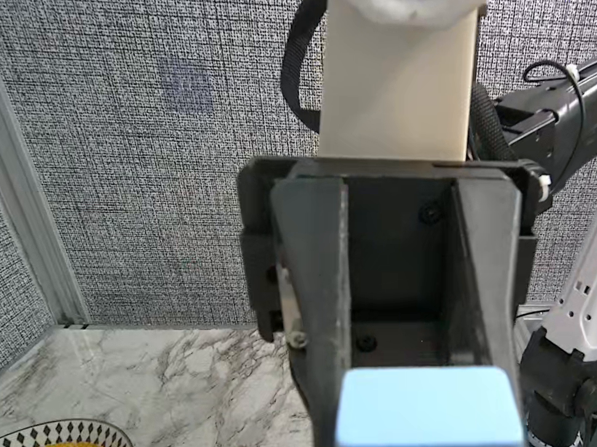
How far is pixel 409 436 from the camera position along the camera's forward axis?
2.24 inches

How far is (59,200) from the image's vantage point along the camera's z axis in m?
0.782

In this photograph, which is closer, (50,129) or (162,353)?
(162,353)

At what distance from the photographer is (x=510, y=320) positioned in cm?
8.2

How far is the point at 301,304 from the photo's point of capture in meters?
0.098

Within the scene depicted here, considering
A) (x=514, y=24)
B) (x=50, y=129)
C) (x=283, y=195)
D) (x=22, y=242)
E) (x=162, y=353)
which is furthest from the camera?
(x=22, y=242)

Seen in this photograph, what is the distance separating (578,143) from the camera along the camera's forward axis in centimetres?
25.9

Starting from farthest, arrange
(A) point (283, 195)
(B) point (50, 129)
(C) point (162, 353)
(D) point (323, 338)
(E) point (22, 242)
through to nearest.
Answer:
(E) point (22, 242)
(B) point (50, 129)
(C) point (162, 353)
(A) point (283, 195)
(D) point (323, 338)

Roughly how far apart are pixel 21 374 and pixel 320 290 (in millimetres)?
707

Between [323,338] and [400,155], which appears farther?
[400,155]

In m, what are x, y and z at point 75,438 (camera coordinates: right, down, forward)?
(-0.240, 0.229, 0.521)

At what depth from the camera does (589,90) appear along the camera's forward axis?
256 mm

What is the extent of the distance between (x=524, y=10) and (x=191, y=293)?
0.694 meters

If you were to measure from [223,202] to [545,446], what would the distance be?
1.920 ft

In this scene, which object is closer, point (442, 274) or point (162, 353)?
point (442, 274)

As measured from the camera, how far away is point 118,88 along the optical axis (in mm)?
707

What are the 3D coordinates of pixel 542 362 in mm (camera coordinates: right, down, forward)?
(267, 143, 393)

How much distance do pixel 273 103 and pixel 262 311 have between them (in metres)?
0.577

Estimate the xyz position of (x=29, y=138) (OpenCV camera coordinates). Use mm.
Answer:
(-375, -109, 754)

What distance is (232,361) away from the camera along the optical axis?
0.643 m

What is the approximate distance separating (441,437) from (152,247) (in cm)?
77.7

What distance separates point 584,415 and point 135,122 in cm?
71.5

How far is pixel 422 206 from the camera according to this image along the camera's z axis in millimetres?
119
